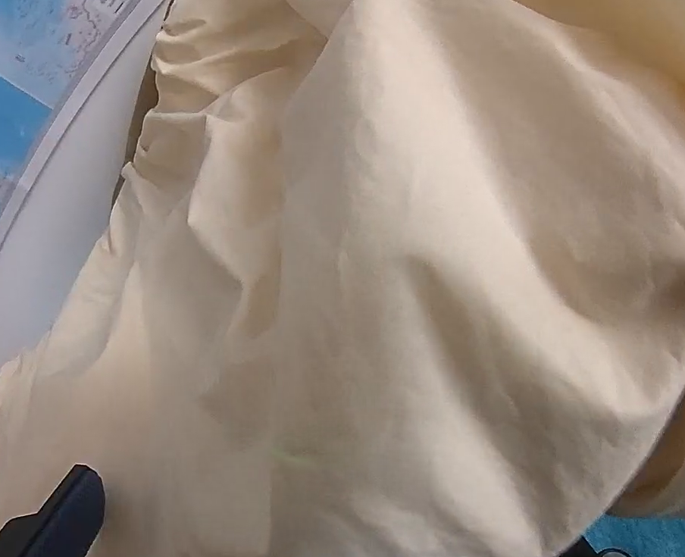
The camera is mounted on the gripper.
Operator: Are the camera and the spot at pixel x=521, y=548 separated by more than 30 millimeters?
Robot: yes
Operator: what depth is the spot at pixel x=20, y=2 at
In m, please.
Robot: ~0.218 meters
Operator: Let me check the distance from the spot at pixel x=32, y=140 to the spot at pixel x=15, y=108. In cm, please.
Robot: ~3.0 centimeters
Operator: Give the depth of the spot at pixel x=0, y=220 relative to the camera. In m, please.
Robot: ~0.316 meters
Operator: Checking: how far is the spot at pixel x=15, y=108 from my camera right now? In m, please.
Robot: ~0.265 meters
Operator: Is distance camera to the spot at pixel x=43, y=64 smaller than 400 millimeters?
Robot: yes
